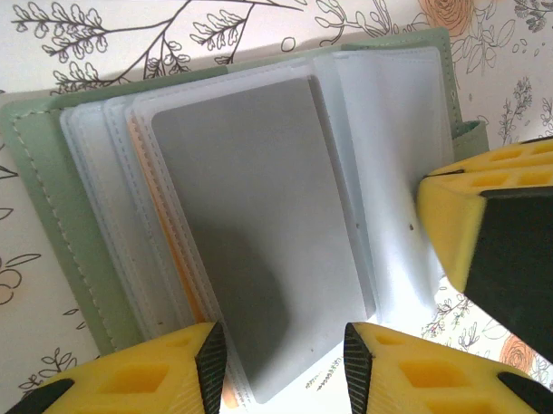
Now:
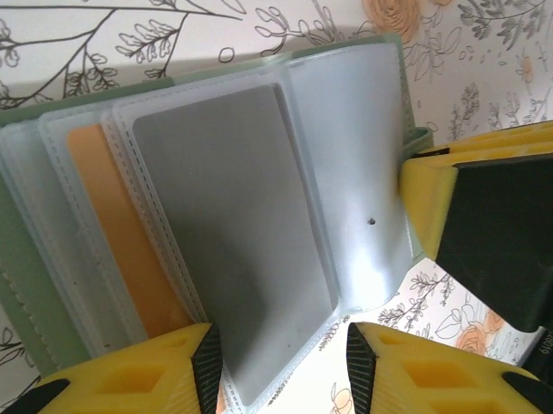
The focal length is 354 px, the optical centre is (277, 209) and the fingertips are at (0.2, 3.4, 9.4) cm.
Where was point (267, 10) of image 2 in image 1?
[327, 1]
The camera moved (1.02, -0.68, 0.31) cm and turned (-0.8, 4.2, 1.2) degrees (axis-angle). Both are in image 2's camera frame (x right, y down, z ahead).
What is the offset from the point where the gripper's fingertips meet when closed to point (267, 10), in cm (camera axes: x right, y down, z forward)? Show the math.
Match in image 1: (327, 1)
Lens distortion: small
Without the rotation = (327, 1) rotated by (0.8, -4.2, -1.2) degrees = (297, -5)
Shift in x = 297 - 267 = 30 px
Pixels from centre = 297 - 277 = 20 px
Depth = (focal length * move right - pixels from centre * move ahead) / shift = (354 * 1.02 - 20 * 0.31) / 30 = (361.08 - 6.2) / 30 = 354.88 / 30 = 11.8 cm
Right of the camera = (x - centre x) * depth / focal length = (267 - 277) * 11.8 / 354 = -0.3 cm
Down from the camera = (y - centre y) * depth / focal length = (10 - 209) * 11.8 / 354 = -6.6 cm
From the fingertips = (right, down, depth) - fingertips = (-0.3, -6.6, 11.8) - (0.2, 3.4, 9.4) = (-0.5, -10.0, 2.4) cm
If I closed now, would that point be between the fingertips? no
